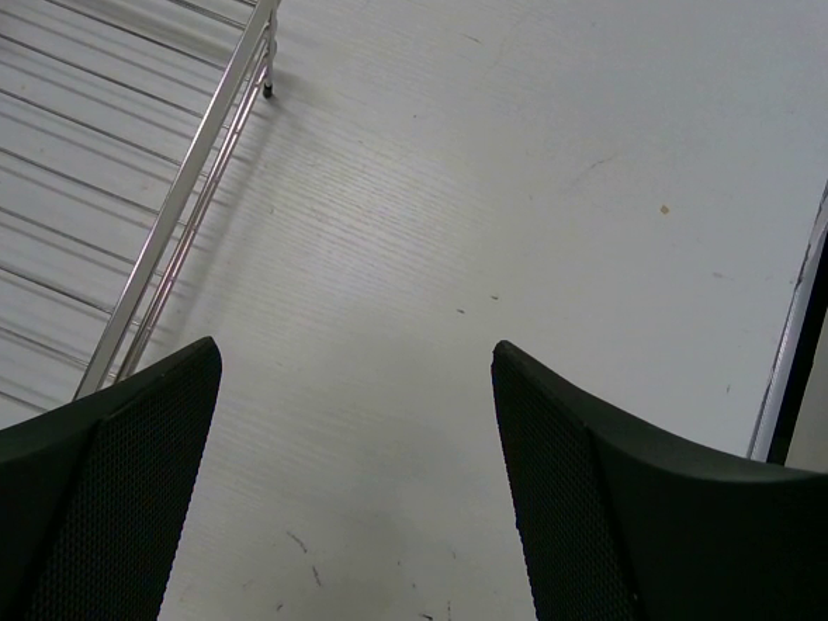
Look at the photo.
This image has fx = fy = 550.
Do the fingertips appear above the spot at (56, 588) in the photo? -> Yes
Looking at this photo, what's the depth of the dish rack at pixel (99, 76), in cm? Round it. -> Roughly 33 centimeters
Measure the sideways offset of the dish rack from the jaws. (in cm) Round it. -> Left by 16 centimeters
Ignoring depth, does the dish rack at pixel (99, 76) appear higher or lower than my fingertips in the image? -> Higher
